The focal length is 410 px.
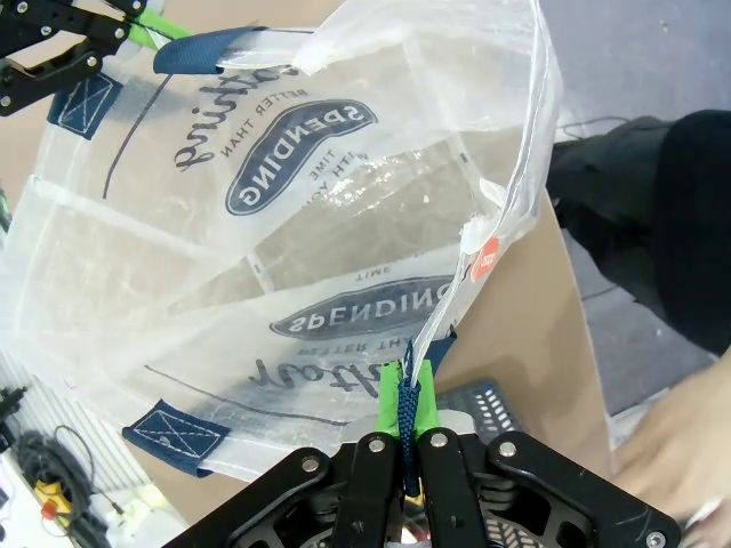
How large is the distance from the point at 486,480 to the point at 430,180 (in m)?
0.284

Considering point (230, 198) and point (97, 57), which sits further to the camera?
point (230, 198)

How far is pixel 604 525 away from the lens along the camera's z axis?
6.4 centimetres

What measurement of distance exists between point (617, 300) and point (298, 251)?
138.9 centimetres

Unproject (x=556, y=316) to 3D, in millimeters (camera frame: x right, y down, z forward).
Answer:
(196, 35, 397)

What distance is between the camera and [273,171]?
31.2cm

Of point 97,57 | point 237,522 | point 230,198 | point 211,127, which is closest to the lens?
point 237,522

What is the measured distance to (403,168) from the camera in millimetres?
336

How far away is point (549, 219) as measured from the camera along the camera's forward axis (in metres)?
0.373

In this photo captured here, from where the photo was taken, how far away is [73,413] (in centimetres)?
64.0

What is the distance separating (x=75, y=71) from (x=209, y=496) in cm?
52.6

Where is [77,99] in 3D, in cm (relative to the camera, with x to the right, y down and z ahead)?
(-16.1, -10.2, 17.5)

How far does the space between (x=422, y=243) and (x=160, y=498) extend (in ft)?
2.367

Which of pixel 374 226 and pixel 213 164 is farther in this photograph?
pixel 374 226

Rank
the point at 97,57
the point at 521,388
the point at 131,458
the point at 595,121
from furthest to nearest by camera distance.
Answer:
the point at 595,121, the point at 131,458, the point at 521,388, the point at 97,57

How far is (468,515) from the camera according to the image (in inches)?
2.85

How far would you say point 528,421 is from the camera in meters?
0.430

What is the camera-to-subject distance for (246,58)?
151 mm

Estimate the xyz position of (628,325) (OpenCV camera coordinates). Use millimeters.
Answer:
(999, 164, 1360)

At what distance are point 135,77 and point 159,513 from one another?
806mm

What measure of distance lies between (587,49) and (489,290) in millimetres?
1236

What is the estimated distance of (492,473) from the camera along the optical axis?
8.9 cm

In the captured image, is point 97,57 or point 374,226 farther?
point 374,226
